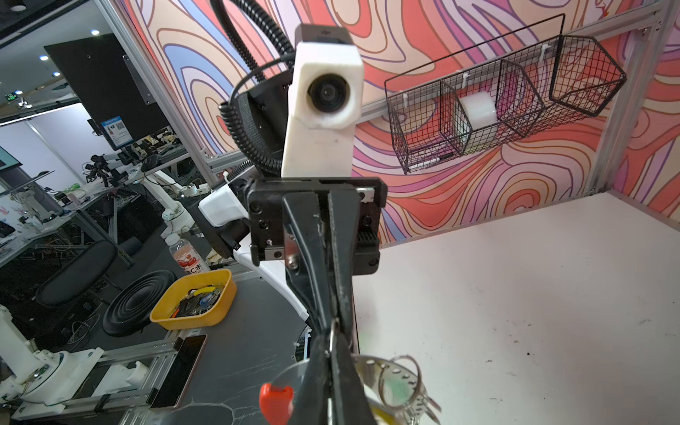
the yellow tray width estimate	26 centimetres
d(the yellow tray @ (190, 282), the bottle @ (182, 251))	10 centimetres
